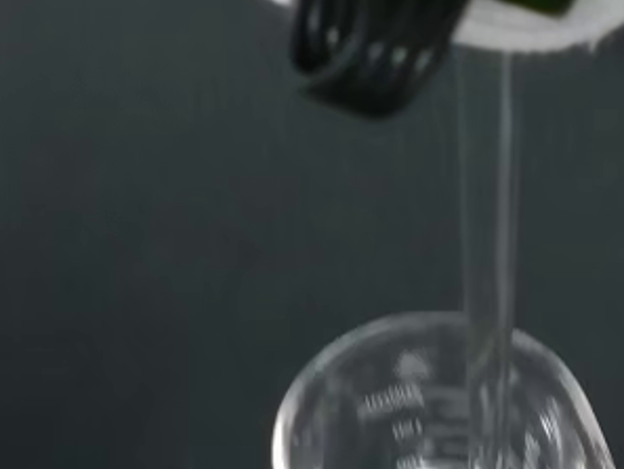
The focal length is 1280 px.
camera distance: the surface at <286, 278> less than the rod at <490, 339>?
No
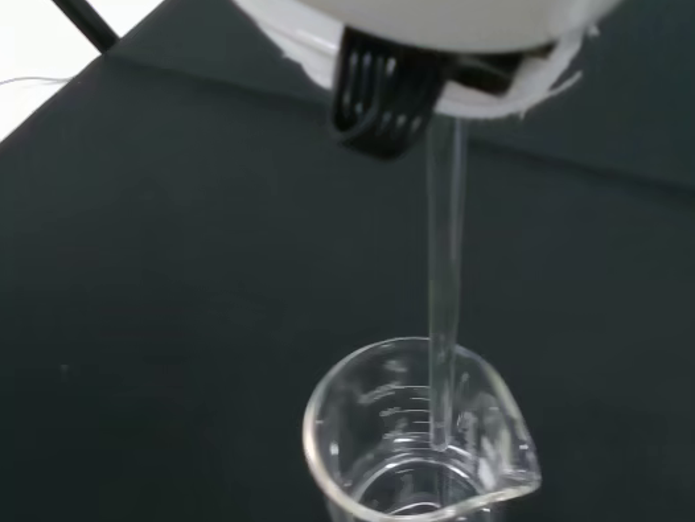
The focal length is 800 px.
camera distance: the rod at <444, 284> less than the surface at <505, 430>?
No
